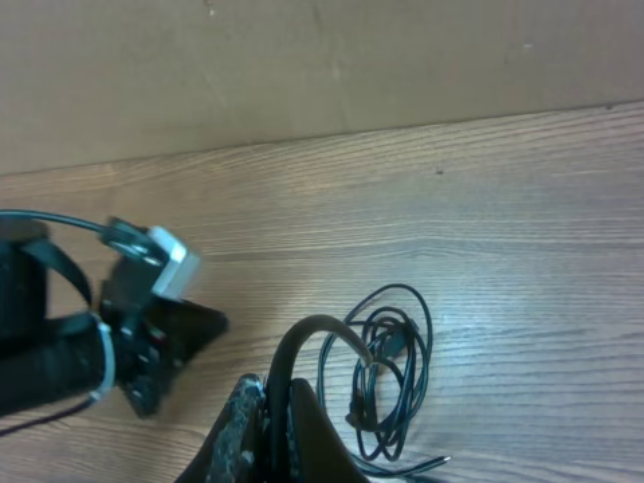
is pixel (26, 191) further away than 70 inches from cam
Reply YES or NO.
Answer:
NO
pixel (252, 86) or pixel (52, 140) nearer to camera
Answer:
pixel (252, 86)
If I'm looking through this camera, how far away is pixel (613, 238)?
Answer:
18.6 inches
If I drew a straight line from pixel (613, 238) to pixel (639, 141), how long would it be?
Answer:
4.6 inches
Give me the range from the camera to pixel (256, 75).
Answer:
19.3 inches
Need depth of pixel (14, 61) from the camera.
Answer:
18.5 inches
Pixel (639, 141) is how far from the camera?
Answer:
19.7 inches
